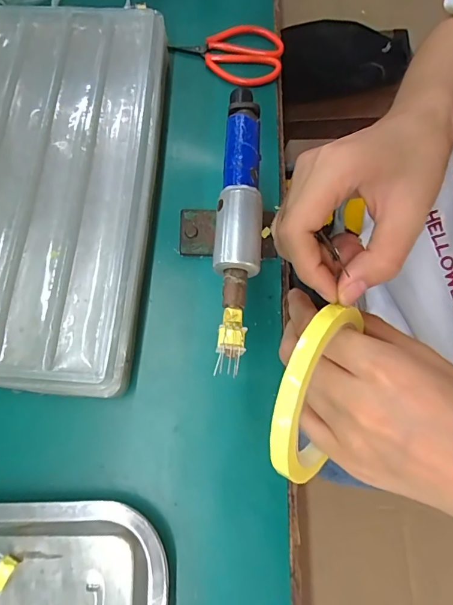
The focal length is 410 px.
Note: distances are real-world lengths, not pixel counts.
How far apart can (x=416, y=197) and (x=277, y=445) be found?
0.491ft

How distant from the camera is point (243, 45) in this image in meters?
0.39

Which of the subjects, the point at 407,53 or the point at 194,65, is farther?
the point at 407,53

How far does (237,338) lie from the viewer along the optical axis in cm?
19.7

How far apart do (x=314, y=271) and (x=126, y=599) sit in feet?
0.78

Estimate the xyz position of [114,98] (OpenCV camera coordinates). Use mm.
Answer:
(-96, -176, 322)

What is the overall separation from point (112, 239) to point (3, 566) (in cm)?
22.1

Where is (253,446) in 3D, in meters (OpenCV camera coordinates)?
(0.017, 0.099, 0.309)

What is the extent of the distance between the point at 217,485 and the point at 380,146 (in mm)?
242

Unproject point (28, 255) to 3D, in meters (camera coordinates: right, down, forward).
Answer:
(-0.148, -0.036, 0.289)

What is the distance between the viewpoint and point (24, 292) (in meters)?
0.28

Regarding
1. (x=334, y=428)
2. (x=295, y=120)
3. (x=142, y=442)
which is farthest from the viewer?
(x=295, y=120)

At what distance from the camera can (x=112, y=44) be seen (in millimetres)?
334

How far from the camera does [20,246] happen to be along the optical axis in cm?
28.8

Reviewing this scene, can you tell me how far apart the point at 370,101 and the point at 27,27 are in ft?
1.93

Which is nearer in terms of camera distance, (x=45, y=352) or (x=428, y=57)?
(x=45, y=352)

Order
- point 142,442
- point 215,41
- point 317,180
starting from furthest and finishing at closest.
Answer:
1. point 215,41
2. point 142,442
3. point 317,180

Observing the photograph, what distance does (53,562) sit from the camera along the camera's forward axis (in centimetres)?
27.9

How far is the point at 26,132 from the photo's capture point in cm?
31.0

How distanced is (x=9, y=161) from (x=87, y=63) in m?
0.11

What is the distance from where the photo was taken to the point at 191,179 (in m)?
0.47

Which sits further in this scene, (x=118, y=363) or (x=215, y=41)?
(x=215, y=41)

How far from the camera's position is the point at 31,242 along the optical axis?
0.29m
